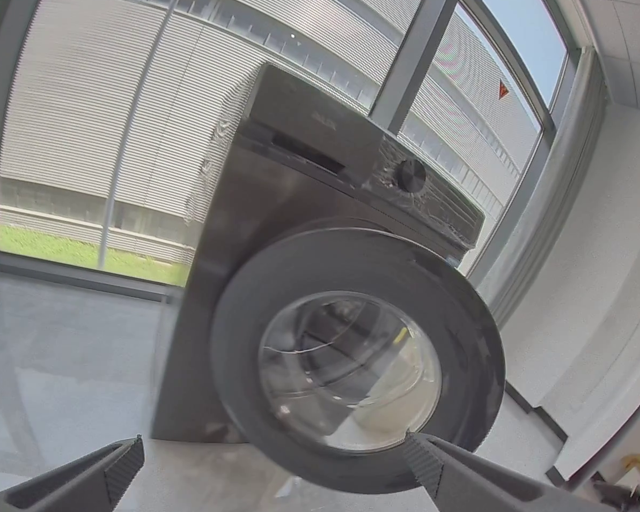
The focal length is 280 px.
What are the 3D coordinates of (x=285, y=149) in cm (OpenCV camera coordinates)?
(-4.4, -15.0, 38.3)

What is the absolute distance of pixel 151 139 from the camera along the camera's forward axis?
2.914 feet

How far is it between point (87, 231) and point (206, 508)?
1.083 metres

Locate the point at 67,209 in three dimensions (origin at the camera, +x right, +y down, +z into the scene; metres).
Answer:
(-0.966, -0.225, 0.817)

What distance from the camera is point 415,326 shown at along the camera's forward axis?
1.234 feet

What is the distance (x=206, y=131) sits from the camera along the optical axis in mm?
971

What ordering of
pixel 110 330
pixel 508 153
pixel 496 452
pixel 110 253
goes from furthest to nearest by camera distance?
pixel 508 153, pixel 496 452, pixel 110 253, pixel 110 330

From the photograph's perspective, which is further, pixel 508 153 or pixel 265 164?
pixel 508 153

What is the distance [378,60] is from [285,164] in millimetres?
1115

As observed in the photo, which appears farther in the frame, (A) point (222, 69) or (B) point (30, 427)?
(A) point (222, 69)

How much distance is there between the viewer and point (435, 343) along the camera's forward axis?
36.5cm

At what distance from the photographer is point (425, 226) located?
0.552 meters

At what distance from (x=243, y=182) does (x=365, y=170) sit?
0.190 m

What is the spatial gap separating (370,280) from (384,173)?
0.631 ft

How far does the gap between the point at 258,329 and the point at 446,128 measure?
147.2 cm

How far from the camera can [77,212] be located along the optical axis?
0.841m

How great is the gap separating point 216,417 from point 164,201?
2.780 feet

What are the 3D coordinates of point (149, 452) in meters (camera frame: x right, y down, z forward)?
(-0.407, 0.478, 0.490)

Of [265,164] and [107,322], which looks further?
[107,322]

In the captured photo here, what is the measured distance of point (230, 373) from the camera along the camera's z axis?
17.70 inches

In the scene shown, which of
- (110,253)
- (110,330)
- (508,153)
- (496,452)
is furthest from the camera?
(508,153)

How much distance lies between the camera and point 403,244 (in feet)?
1.144

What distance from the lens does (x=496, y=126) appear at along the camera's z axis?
5.269ft
